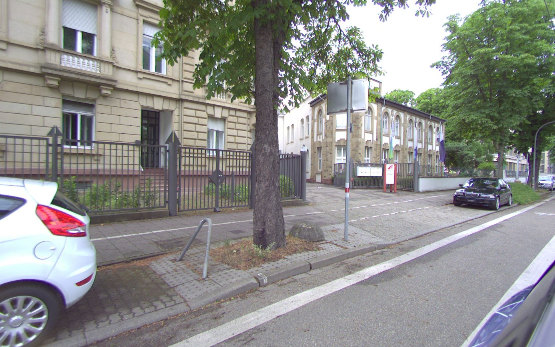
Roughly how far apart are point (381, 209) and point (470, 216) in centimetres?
310

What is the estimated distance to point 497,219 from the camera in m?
9.92

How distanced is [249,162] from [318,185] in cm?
818

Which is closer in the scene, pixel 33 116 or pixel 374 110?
pixel 33 116

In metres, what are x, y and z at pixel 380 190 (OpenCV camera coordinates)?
(6.94, 1.28, 18.67)

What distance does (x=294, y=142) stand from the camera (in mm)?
35751

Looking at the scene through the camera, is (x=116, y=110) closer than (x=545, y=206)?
Yes

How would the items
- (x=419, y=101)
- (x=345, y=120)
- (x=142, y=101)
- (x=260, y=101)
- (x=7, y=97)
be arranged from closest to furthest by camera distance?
(x=260, y=101) < (x=7, y=97) < (x=142, y=101) < (x=345, y=120) < (x=419, y=101)

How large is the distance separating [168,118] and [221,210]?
7.88 metres

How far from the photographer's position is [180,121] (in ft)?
47.0

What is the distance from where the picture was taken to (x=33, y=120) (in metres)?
10.7

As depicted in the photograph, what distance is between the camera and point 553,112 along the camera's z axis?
22614 mm

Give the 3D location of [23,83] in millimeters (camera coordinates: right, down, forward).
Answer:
(-9185, -3075, 10549)

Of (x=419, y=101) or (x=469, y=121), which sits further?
(x=419, y=101)

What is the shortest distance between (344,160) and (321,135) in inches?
140

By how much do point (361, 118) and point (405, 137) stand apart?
8.38 m

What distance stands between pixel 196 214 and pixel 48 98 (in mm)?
7908

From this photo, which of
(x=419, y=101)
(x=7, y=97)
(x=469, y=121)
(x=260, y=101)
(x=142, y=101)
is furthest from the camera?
(x=419, y=101)

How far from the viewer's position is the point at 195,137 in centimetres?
1474

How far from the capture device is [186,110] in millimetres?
14429

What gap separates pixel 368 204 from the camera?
476 inches

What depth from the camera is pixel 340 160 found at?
25387 millimetres

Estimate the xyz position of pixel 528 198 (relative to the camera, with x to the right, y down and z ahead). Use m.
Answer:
(14.36, 1.55, 16.15)
